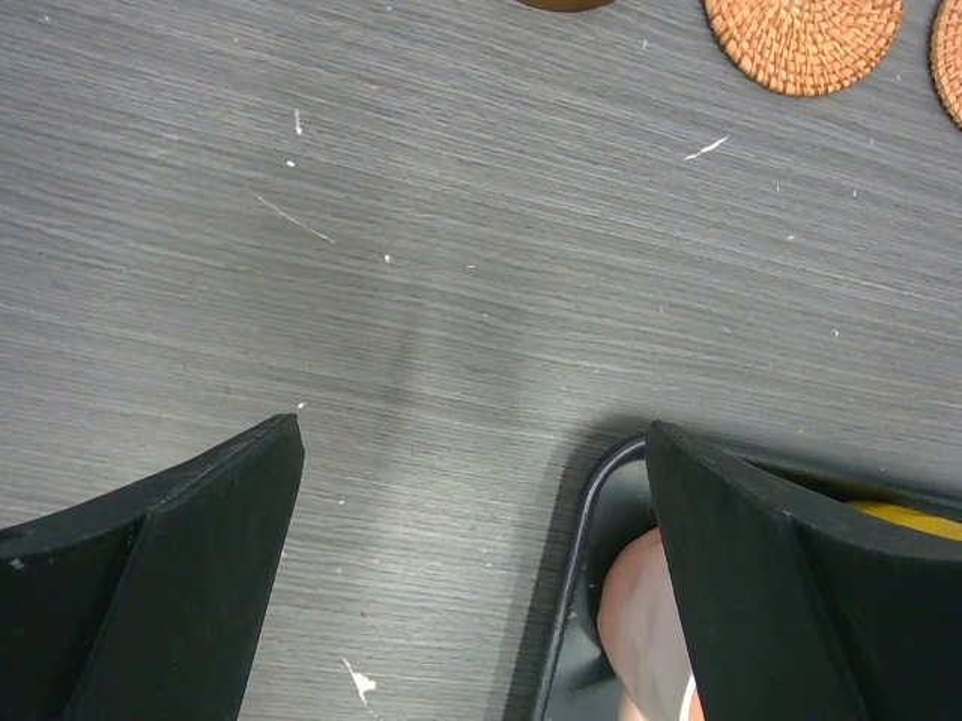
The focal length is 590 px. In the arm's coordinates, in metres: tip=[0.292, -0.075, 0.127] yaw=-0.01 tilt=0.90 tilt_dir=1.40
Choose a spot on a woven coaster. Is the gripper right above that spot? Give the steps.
Woven coaster: at (797, 45)
Where the gripper would land: (426, 402)
Gap right in the image ~ 0.174 m
Gap up in the image ~ 0.171 m
Image right, in the arm's axes = (cos(yaw), sin(yaw)) = (cos(-0.01), sin(-0.01)) = (1.000, -0.010)
Image up, in the arm's axes = (-sin(yaw), cos(yaw)) = (0.010, 1.000)
Move = gap right * image right + gap up * image up = 0.174 * (1.000, -0.010) + 0.171 * (0.010, 1.000) = (0.176, 0.169) m
Goal = tip + move = (0.292, -0.075) + (0.176, 0.169) = (0.468, 0.094) m
Length of the move = sqrt(0.176**2 + 0.169**2) = 0.244 m
Lined up (within 0.02 m)? 0.244 >= 0.02, so no
